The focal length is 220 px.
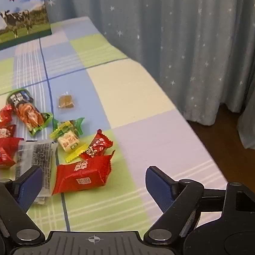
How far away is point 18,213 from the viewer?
6.4 centimetres

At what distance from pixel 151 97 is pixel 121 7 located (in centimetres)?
62.9

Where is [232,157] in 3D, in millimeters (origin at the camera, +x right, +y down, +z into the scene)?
(621, 181, 1211)

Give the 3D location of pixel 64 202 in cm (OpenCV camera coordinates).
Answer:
(-6.4, 8.0, 22.1)

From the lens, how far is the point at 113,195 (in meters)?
0.227

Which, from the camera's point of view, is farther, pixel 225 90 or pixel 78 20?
pixel 225 90

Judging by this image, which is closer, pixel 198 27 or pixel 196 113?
pixel 198 27

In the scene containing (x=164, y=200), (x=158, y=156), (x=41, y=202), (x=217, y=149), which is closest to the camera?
(x=164, y=200)

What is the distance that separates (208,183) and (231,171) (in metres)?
1.061

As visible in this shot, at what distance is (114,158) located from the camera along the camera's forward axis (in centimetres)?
26.3

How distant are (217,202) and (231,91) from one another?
1.435 metres

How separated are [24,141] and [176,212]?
0.784ft

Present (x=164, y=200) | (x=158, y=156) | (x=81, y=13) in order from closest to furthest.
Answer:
(x=164, y=200)
(x=158, y=156)
(x=81, y=13)

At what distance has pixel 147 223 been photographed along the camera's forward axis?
0.203m

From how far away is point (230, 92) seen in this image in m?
1.360

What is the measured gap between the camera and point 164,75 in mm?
1198

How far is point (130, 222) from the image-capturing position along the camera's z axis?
0.204 m

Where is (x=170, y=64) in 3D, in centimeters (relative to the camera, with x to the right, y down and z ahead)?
(23.9, -33.2, 116.1)

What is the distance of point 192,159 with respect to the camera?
255 mm

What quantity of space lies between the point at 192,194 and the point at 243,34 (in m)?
1.285

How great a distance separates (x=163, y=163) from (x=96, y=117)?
120mm

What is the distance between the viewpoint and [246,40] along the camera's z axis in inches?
42.27
